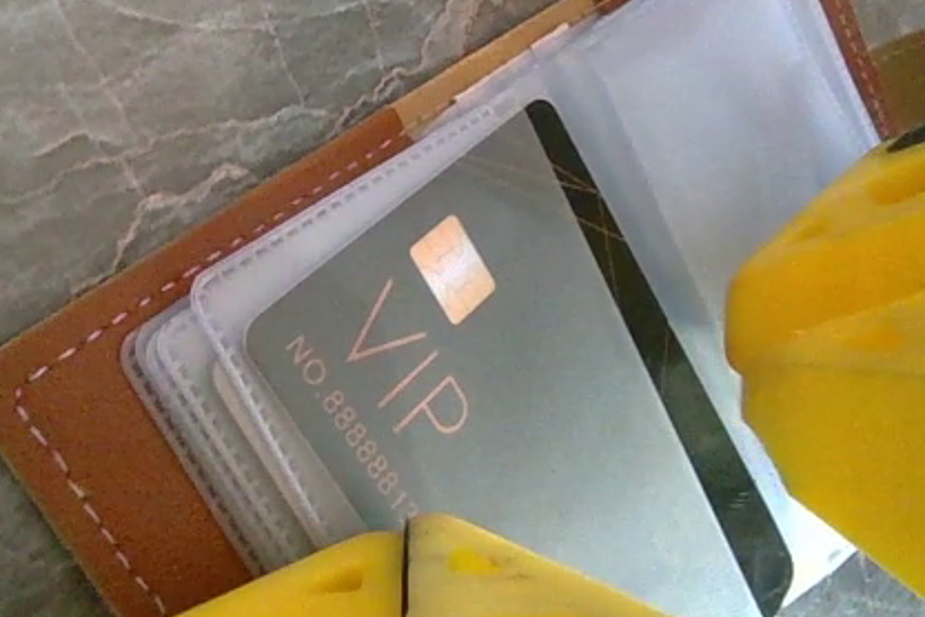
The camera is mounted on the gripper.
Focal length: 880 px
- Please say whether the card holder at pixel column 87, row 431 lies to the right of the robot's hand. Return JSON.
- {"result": false}
